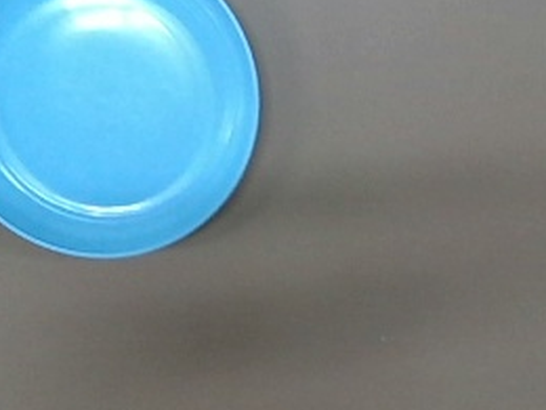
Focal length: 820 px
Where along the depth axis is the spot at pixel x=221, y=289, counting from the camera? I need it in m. 0.548m
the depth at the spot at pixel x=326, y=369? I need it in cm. 56.2cm
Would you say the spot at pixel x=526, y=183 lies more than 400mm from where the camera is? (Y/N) Y
